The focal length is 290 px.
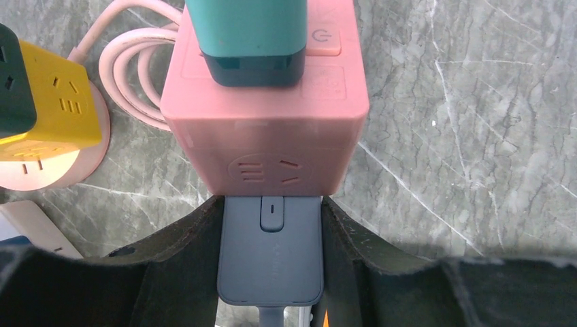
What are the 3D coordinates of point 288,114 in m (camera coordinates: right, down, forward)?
(0.000, -0.014, 0.079)

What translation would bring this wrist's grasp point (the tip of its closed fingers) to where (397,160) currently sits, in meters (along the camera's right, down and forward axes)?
(0.090, -0.021, 0.075)

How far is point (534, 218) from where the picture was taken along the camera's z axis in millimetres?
217

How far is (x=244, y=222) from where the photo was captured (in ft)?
0.41

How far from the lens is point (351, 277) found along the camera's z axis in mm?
68

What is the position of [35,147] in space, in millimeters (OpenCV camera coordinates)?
(-157, -11, 180)

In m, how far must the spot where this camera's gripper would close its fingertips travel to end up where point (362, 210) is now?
0.10

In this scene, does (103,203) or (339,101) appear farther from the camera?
(103,203)

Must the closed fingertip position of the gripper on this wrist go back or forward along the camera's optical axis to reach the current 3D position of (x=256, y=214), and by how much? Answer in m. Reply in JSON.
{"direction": "back", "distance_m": 0.023}

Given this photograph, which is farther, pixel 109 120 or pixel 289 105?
pixel 109 120

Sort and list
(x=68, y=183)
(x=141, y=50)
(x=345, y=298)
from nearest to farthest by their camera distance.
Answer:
1. (x=345, y=298)
2. (x=141, y=50)
3. (x=68, y=183)

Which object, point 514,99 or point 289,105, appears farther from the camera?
point 514,99

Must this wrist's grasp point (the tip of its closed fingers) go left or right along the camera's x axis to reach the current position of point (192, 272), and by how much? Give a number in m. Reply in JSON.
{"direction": "left", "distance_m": 0.021}

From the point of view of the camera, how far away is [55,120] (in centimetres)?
17.3

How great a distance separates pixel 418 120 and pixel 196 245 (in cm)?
19.3

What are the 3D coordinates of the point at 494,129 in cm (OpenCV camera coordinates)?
(15.5, -2.7, 21.7)

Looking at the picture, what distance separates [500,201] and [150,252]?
9.54 inches

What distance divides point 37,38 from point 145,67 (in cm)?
11.8

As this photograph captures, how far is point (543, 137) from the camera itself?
0.705 feet

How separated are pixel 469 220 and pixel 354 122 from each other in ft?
0.63

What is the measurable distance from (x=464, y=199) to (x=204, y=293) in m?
0.20

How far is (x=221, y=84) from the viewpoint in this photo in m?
0.08

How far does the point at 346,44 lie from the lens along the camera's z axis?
9.0 cm

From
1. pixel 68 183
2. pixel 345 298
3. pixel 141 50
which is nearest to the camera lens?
pixel 345 298

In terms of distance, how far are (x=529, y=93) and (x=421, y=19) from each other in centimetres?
9.6

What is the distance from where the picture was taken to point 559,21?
0.694 feet

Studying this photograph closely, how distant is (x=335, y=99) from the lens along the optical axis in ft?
0.27
